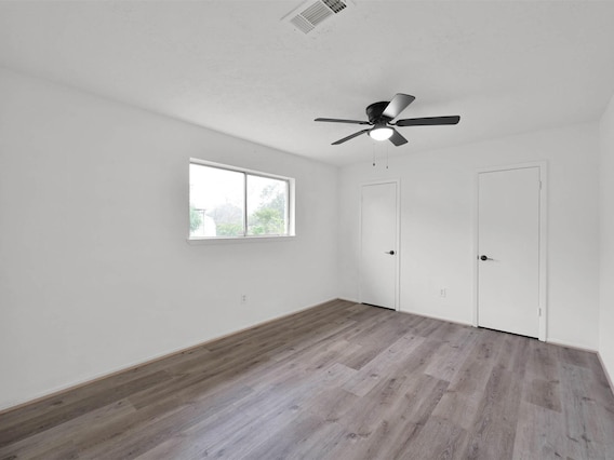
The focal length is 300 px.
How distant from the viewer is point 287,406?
221 centimetres

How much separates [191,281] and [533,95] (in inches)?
146

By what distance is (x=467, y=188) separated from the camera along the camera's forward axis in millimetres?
4014

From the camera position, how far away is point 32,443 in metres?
1.81

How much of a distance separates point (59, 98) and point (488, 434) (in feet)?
13.0

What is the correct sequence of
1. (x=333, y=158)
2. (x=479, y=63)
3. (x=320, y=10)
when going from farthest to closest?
(x=333, y=158) → (x=479, y=63) → (x=320, y=10)

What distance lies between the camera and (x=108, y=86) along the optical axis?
7.78 ft

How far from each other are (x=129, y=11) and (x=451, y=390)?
3.41 m

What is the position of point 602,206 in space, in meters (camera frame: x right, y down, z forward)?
(2.92, -0.23, 2.97)

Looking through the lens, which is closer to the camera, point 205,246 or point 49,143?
point 49,143

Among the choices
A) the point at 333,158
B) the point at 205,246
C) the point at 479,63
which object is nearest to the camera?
the point at 479,63

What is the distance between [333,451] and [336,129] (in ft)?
9.67

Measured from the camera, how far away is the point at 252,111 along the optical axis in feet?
9.42

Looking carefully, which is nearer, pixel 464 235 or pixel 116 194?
pixel 116 194

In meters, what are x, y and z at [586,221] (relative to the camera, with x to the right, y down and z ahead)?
(3.00, -0.09, 3.23)

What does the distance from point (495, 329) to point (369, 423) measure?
8.75ft

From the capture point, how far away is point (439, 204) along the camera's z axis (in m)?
4.24

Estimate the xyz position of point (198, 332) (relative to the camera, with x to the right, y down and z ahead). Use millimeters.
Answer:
(-1215, 1138, 3276)

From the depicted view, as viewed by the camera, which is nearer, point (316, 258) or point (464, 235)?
point (464, 235)

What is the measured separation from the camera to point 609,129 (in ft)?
8.86

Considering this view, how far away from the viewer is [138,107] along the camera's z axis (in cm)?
275

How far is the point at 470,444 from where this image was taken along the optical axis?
6.12 feet

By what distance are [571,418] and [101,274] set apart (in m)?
3.82
